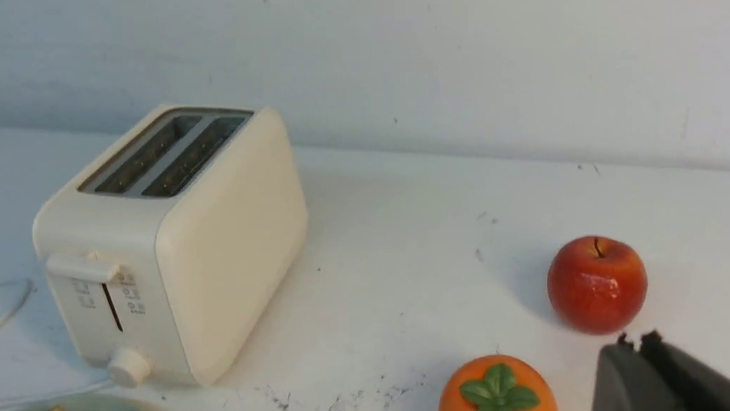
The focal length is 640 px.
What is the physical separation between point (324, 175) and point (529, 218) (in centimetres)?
26.9

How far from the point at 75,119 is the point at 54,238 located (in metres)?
0.61

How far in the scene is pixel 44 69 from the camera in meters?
0.98

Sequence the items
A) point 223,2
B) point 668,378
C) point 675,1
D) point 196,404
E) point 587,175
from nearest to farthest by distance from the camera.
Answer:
point 668,378, point 196,404, point 675,1, point 587,175, point 223,2

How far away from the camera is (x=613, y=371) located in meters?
0.10

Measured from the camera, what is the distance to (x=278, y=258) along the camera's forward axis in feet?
2.02

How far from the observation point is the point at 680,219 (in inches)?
25.92

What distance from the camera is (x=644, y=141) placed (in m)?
0.75

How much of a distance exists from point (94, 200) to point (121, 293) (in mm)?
75

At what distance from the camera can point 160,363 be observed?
0.51m

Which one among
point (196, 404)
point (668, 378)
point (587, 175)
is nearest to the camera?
point (668, 378)

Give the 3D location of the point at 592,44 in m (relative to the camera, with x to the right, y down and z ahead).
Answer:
(0.252, -0.178, 0.713)

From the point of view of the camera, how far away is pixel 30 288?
0.70 metres

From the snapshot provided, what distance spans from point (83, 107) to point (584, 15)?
2.420 feet

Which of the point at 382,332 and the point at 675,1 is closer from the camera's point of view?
the point at 382,332

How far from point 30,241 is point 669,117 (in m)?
0.76

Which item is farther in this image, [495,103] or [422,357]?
[495,103]

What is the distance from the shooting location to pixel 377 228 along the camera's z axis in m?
0.71

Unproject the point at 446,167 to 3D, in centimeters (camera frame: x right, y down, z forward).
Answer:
(10.2, -4.8, 80.0)

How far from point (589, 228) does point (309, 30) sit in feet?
1.36

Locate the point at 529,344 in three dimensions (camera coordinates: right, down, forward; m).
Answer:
(0.142, 0.120, 0.544)

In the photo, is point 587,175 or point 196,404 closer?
point 196,404

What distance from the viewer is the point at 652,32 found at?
686 mm
